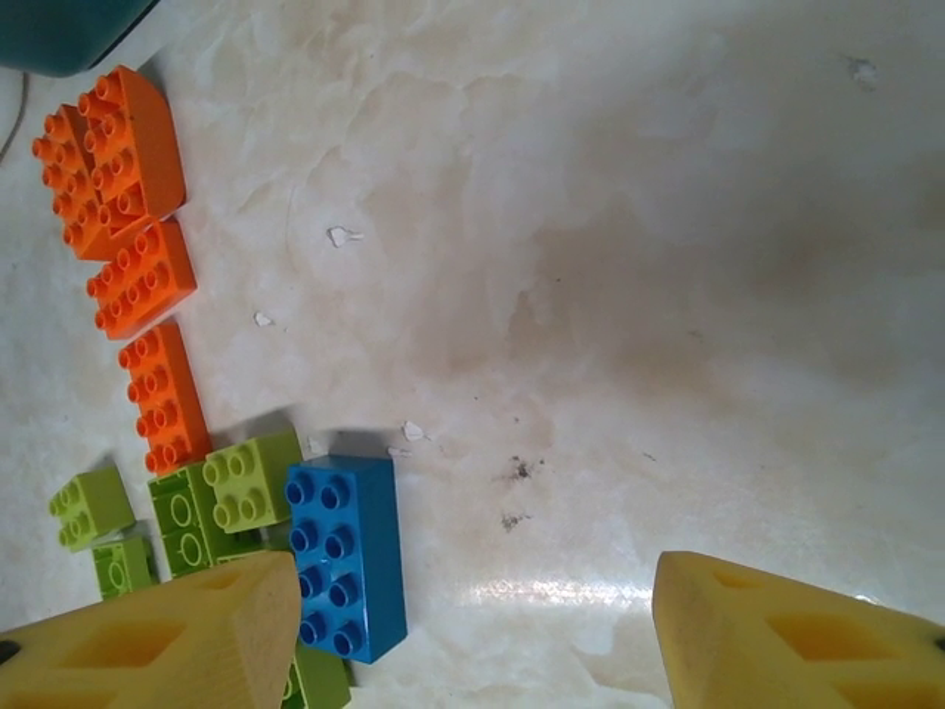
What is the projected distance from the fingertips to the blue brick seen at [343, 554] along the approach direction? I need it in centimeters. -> 6.8
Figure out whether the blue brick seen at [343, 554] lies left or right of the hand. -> left
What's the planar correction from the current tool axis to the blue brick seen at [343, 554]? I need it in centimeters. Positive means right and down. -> -4.1, 6.1
